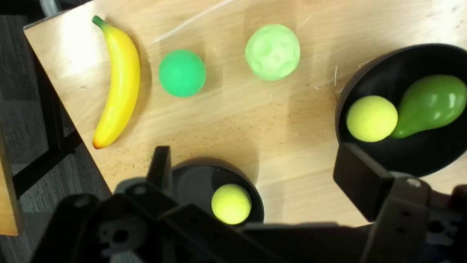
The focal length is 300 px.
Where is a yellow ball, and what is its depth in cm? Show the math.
Position in the image: (371, 118)
Opposite edges: (354, 102), (388, 136)
Apparent size = √((388 - 354)² + (136 - 102)²) = 48 px
Physical size ≈ 5.6 cm
Depth = focal length · physical size / apparent size = 300 · 5.6 / 48 = 35.0 cm
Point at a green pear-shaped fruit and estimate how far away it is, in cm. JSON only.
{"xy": [434, 102], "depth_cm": 33.8}
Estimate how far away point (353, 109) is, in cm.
36.0
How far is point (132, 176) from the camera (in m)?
0.480
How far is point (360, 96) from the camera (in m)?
0.391
